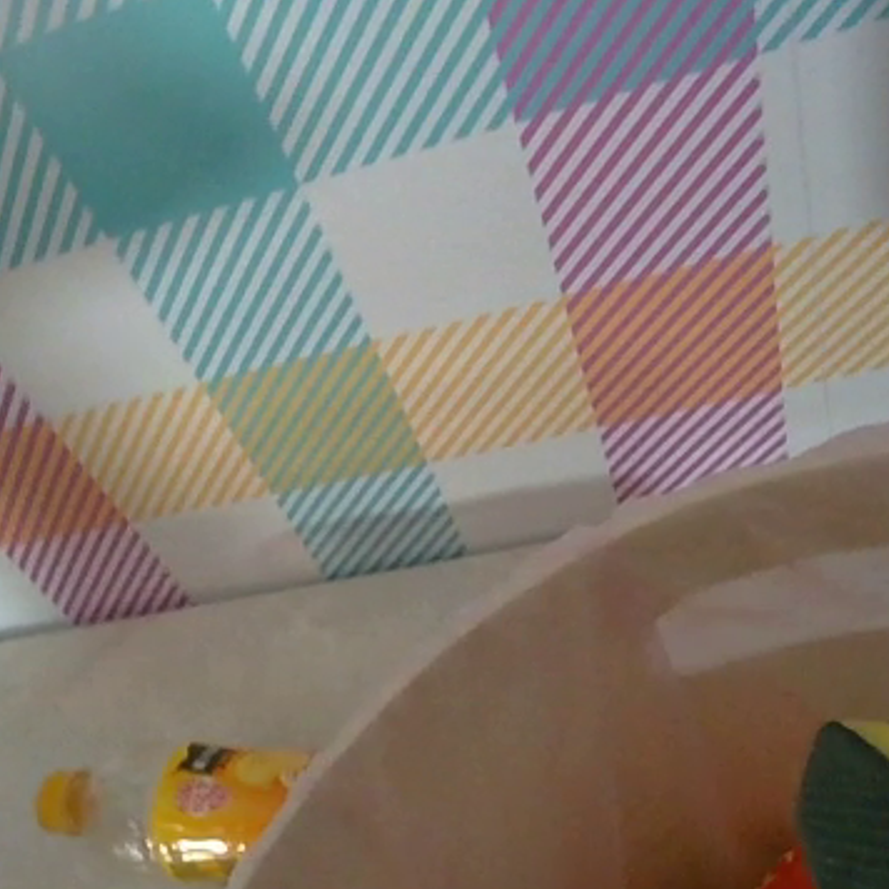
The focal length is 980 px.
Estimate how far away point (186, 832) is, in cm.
43.7
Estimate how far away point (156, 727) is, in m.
0.548
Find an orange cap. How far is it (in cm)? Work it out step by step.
Position in the image: (68, 800)
Edges: (66, 770), (66, 832)
Apparent size = 832 - 770 = 62 px
True size ~ 3.0 cm
Depth = focal length * true size / apparent size = 980 * 3.0 / 62 = 47.4 cm
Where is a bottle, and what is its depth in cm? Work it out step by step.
Position in the image: (186, 820)
Edges: (173, 752), (173, 877)
Apparent size = 877 - 752 = 125 px
True size ~ 5.4 cm
Depth = focal length * true size / apparent size = 980 * 5.4 / 125 = 42.3 cm
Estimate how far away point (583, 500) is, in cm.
52.3
